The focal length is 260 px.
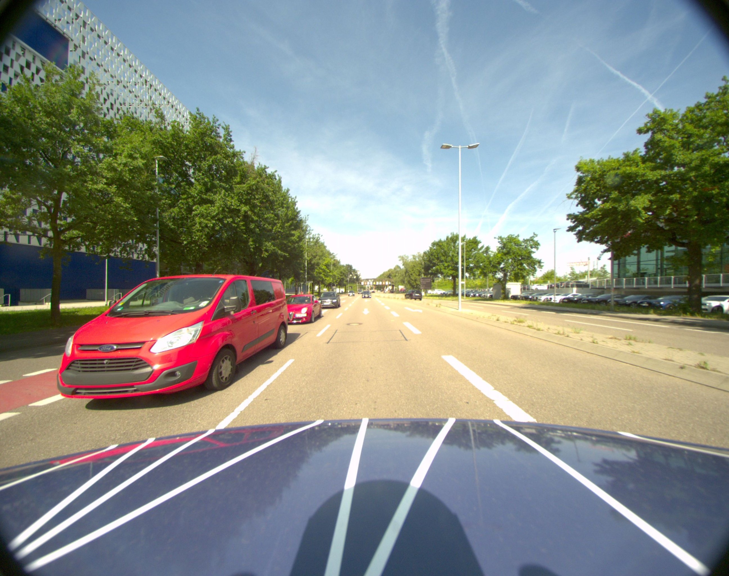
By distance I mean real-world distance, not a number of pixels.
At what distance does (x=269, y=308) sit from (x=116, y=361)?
127 inches

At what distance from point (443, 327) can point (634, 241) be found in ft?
53.7

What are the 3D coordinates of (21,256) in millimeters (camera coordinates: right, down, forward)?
(-27939, -2825, 20785)

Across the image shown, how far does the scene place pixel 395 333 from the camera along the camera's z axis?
9.72 meters

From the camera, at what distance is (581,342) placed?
21.9 ft

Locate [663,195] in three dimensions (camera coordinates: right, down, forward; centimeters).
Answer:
(1657, -528, 1426)

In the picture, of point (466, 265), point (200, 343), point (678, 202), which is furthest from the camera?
point (466, 265)

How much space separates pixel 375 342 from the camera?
814cm

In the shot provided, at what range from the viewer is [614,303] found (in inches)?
861

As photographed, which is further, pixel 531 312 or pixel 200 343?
pixel 531 312

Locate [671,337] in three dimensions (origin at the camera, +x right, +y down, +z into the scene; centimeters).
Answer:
(1075, 163, 900)

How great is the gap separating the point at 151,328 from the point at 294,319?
7.85 metres

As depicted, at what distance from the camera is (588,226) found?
56.6 ft

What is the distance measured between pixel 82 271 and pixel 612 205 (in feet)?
140

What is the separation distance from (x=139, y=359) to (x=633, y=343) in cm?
1157

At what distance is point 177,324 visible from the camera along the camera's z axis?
378 centimetres

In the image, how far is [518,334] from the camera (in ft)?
27.4

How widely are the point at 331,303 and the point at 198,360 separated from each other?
18776mm

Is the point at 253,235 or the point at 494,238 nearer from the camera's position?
the point at 253,235

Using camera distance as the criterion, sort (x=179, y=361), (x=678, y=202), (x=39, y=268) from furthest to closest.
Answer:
(x=39, y=268)
(x=678, y=202)
(x=179, y=361)

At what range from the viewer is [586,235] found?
54.0 feet

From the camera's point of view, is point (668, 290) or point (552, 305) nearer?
point (552, 305)

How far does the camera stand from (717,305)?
1604 cm
